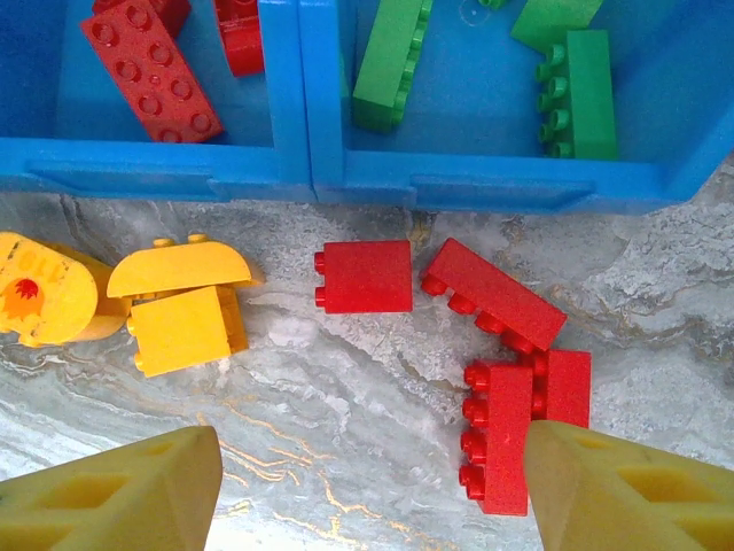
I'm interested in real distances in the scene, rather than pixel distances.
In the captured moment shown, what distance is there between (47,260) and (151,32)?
0.362ft

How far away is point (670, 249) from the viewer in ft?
0.765

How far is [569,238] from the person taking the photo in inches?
9.15

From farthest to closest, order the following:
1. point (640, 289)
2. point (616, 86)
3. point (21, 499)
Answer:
point (640, 289)
point (616, 86)
point (21, 499)

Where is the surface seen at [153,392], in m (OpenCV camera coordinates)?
(-0.107, 0.058, 0.222)

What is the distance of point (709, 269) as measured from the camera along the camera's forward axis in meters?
0.233

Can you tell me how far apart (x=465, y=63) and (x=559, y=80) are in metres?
0.052

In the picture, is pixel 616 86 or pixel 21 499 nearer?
pixel 21 499

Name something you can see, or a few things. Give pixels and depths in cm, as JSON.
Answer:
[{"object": "curved yellow brick", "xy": [178, 268], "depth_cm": 19.6}, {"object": "yellow block", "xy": [185, 327], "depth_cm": 19.4}]

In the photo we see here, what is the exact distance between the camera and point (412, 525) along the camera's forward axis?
21.9 cm

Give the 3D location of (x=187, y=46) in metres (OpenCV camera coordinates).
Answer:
(-0.095, -0.121, 0.234)

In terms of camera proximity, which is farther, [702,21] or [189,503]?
[702,21]

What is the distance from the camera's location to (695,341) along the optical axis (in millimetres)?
229

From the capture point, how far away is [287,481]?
220 millimetres

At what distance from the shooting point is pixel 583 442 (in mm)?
80

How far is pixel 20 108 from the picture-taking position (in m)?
0.211

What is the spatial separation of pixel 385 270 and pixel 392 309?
0.017 m

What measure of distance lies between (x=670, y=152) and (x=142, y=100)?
0.737ft
